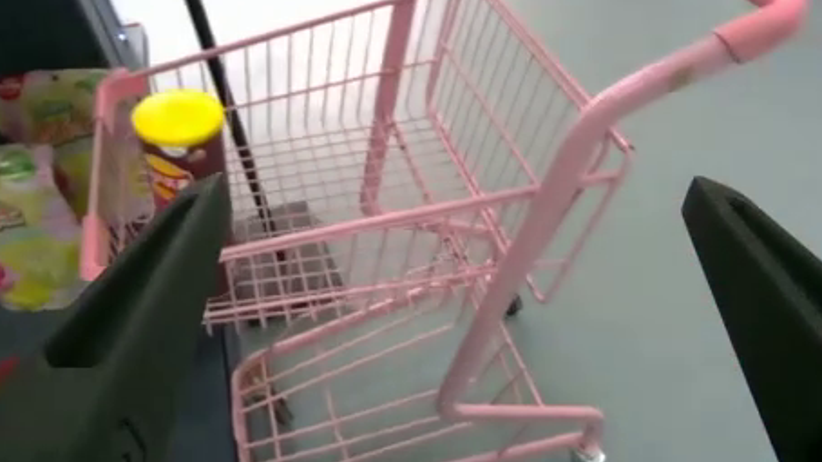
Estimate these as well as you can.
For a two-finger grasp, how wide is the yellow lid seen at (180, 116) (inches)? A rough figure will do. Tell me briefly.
The span of the yellow lid seen at (180, 116) from edge to edge is 3 in.
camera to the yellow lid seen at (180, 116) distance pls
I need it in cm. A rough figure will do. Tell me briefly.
The distance from the camera to the yellow lid seen at (180, 116) is 47 cm.
